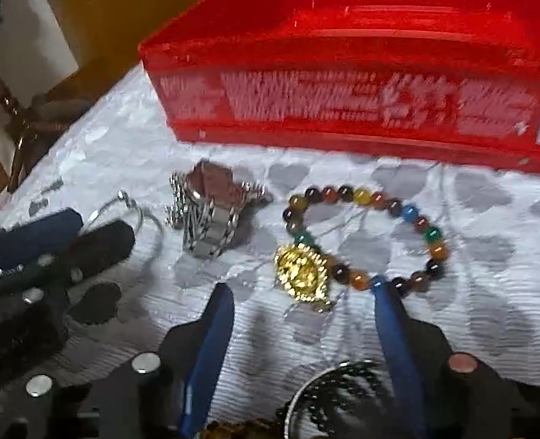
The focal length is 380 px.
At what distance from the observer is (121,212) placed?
8.09 inches

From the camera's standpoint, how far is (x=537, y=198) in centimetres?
14.0

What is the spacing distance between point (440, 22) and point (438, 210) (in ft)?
0.74

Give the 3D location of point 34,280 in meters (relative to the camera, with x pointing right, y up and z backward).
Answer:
(-0.078, -0.021, -0.104)

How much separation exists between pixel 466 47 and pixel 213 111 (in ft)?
0.45

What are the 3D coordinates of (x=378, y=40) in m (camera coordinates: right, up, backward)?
(0.043, 0.073, -0.135)

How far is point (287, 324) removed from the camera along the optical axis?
0.14 m

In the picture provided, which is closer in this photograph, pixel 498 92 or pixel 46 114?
pixel 498 92

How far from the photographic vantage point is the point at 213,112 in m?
0.20

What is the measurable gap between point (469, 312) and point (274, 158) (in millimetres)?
128

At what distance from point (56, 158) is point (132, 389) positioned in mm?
268

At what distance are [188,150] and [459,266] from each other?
6.66 inches

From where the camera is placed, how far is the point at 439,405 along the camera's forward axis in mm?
64

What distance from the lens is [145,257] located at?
0.584 feet

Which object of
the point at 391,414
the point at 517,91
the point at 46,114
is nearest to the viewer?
the point at 391,414

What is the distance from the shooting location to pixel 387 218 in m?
0.16

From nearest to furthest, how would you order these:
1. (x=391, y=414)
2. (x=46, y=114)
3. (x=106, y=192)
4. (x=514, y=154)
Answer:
1. (x=391, y=414)
2. (x=514, y=154)
3. (x=106, y=192)
4. (x=46, y=114)

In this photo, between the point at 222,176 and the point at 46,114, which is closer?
the point at 222,176

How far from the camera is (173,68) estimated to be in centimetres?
18.9

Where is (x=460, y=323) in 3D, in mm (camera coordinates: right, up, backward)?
(68, -38, -119)

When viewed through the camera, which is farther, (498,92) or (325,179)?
(325,179)

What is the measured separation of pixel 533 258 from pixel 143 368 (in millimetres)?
144

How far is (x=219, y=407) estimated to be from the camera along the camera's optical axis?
0.401ft
